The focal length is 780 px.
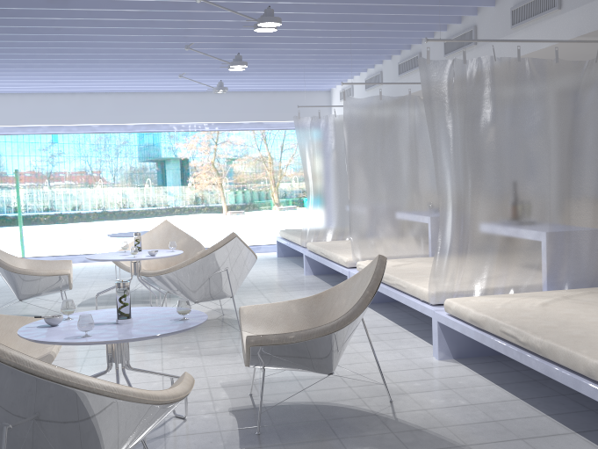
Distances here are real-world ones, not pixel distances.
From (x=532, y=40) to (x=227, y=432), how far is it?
9.95ft

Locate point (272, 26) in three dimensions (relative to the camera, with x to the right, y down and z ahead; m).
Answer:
(-0.19, -1.41, 5.59)

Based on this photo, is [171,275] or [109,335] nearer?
[109,335]

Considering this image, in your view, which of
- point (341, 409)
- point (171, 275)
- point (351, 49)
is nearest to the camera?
point (341, 409)

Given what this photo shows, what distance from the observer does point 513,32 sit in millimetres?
5799

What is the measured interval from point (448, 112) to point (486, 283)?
3.58 ft

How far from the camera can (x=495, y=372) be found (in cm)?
445

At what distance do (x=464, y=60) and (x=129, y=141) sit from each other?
9268mm

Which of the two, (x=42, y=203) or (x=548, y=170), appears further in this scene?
(x=42, y=203)

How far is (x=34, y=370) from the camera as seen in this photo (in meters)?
2.22

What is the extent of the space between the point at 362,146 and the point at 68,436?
492 cm

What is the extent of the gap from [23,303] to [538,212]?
5232mm

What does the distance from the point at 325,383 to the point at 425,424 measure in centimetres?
91

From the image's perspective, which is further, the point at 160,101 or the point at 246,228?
the point at 246,228

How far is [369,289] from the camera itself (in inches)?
146

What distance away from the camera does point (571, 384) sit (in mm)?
3200

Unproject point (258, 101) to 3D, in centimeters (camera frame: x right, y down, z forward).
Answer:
(-60, -185, 1178)

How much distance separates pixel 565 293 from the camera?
4.56 meters

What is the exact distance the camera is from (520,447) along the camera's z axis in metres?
3.22

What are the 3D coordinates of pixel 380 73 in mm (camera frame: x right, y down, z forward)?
(971, -1793, 9207)

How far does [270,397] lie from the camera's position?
415cm

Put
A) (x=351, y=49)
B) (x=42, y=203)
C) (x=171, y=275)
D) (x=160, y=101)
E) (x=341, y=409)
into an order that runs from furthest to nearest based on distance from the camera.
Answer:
(x=42, y=203) → (x=160, y=101) → (x=351, y=49) → (x=171, y=275) → (x=341, y=409)

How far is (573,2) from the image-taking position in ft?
16.2
